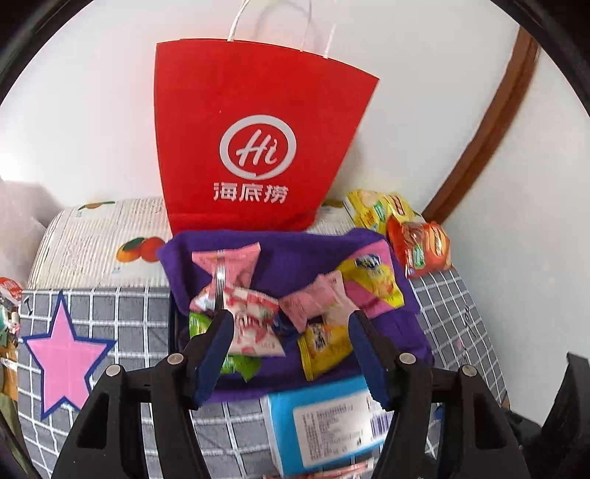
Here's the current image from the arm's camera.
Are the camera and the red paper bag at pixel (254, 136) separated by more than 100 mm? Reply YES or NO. YES
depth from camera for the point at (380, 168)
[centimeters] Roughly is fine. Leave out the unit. 45
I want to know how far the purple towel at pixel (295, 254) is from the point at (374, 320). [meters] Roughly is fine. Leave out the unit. 0.15
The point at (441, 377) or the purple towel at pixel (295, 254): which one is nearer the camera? point at (441, 377)
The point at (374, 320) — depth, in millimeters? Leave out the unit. 311
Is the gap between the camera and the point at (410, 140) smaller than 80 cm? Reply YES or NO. YES
